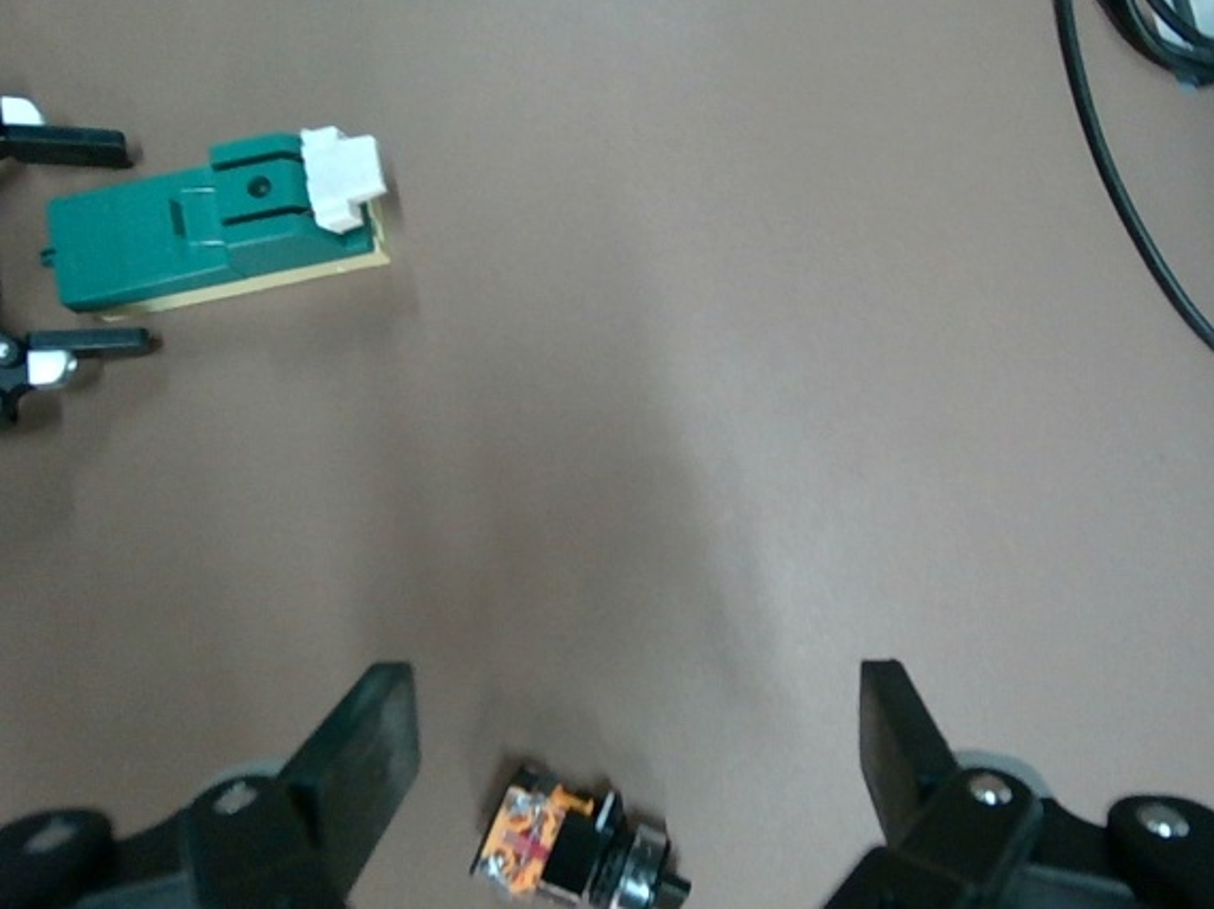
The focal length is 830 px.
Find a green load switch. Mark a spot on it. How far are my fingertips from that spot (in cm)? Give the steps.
Where the fingertips would meet: pixel (633, 700), depth ≈ 16.4 cm
Green load switch: pixel (278, 214), depth ≈ 31.0 cm
Forward = object depth − fingertip depth = 31.0 − 16.4 = 14.6 cm
Right of the fingertips ≈ -14.4 cm
Down from the fingertips ≈ -13.0 cm
Distance = √(forward² + right² + down²) = √(14.6² + (-14.4)² + (-13.0)²) = 24.3 cm
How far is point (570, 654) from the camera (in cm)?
33.3
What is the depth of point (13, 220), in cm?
34.7
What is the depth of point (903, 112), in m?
0.364
